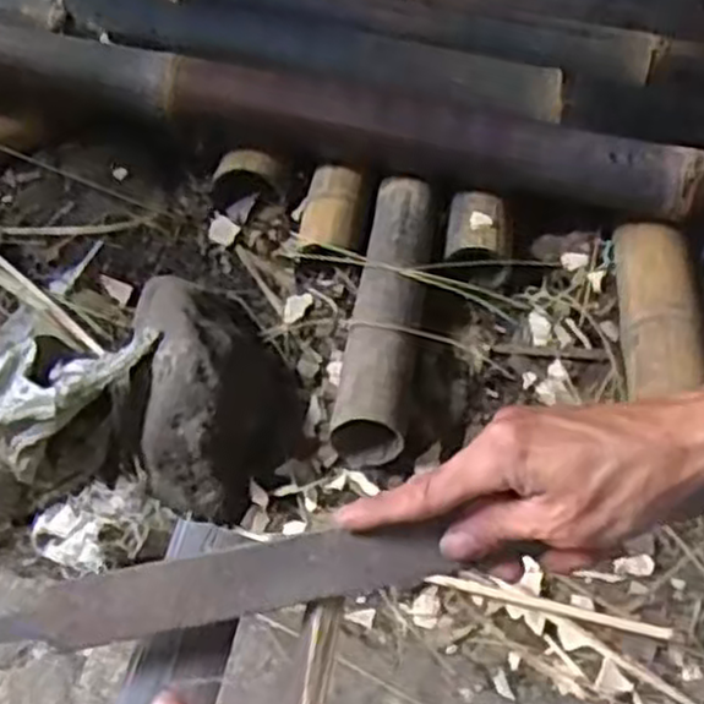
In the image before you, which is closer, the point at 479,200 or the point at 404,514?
the point at 404,514

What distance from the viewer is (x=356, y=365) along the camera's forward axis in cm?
76.1

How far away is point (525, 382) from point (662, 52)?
1.241 ft

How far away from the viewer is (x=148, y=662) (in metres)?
0.398

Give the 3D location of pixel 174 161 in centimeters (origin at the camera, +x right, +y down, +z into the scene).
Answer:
(-19.4, -20.9, 100.8)

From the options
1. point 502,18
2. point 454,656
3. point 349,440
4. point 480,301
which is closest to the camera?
point 454,656

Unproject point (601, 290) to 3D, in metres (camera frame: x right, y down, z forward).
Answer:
(0.244, -0.060, 0.888)

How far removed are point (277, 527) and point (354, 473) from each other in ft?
0.254

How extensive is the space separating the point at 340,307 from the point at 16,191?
1.218 feet

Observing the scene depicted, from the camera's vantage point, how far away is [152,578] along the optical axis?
381mm

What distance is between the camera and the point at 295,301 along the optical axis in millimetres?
865

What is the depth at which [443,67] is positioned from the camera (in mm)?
910

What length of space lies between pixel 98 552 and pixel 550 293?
476mm

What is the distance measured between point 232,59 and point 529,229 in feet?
1.112

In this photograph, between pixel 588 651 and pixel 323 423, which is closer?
pixel 588 651

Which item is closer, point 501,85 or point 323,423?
point 323,423

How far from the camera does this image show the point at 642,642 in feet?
2.308

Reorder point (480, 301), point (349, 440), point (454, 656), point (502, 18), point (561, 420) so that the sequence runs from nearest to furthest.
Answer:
point (561, 420), point (454, 656), point (349, 440), point (480, 301), point (502, 18)

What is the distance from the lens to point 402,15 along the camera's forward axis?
3.084 feet

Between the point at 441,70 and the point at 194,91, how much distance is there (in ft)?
0.802

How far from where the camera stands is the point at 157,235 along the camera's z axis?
2.959 feet

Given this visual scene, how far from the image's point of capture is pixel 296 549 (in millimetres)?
381

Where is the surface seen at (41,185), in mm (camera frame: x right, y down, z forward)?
(-323, -173, 966)
